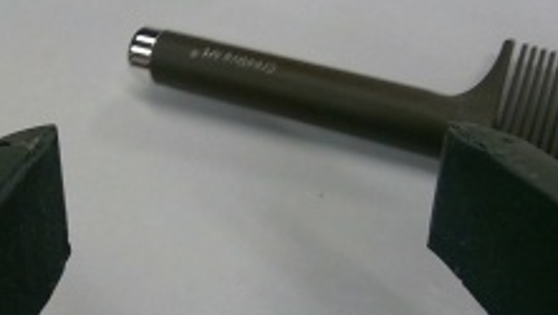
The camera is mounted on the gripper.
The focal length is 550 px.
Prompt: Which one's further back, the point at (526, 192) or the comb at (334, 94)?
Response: Looks like the comb at (334, 94).

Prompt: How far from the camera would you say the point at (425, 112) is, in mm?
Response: Its depth is about 162 mm.

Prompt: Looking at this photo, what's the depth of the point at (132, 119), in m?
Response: The depth is 0.192 m.

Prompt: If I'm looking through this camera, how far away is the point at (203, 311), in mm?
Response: Its depth is about 158 mm.

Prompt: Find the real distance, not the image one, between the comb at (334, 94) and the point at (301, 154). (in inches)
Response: Straight line: 0.9 in.

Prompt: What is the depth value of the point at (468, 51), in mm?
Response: Close to 185 mm.

